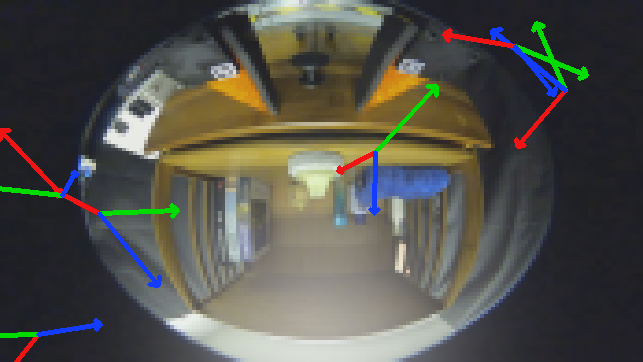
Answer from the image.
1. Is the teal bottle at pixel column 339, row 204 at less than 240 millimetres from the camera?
nope
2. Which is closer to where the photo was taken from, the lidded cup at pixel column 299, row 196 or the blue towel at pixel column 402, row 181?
the blue towel
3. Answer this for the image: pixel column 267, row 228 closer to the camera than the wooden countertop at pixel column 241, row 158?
nope
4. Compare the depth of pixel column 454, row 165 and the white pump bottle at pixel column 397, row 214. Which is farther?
the white pump bottle at pixel column 397, row 214
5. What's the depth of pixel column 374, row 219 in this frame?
~536 millimetres
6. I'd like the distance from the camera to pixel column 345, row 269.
~499 millimetres
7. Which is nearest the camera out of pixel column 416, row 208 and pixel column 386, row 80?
pixel column 386, row 80
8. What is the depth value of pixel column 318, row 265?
~500 millimetres
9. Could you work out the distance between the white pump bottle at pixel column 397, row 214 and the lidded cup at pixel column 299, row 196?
~306 millimetres
